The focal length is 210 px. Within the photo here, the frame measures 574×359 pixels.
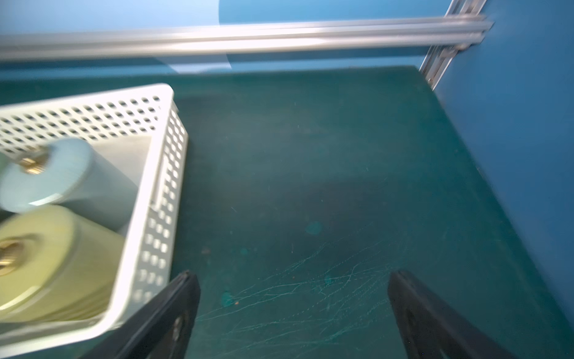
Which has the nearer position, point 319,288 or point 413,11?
point 319,288

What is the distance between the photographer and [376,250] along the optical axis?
24.6 centimetres

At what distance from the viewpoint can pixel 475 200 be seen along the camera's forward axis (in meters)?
0.275

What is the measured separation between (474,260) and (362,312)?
14.8 cm

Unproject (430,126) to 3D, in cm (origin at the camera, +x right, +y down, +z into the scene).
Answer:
(24.4, -8.3, 34.3)

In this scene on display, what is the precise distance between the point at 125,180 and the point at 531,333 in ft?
1.540

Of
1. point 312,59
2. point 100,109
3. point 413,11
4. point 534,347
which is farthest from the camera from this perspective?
point 312,59

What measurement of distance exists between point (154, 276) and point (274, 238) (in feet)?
0.414

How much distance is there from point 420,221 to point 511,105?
0.184 metres

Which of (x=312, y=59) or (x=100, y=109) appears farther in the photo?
(x=312, y=59)

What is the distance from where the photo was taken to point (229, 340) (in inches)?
8.18

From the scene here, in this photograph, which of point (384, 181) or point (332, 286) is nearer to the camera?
point (332, 286)

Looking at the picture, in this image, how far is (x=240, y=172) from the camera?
30.2cm

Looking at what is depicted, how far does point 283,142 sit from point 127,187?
217mm

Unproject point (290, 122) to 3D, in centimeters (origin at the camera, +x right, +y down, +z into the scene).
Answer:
(0.7, -9.2, 35.2)

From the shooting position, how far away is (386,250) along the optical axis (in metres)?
0.246

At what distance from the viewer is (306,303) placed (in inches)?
8.68

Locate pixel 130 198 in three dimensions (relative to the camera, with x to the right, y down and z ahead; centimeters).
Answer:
(-19.8, 2.2, 26.4)

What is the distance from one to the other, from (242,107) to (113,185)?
22.1 cm

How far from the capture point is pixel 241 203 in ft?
0.909

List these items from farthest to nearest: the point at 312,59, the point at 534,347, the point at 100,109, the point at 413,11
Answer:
the point at 312,59 > the point at 413,11 > the point at 100,109 > the point at 534,347

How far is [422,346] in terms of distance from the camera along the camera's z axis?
73 mm

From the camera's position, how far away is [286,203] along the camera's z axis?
276 millimetres
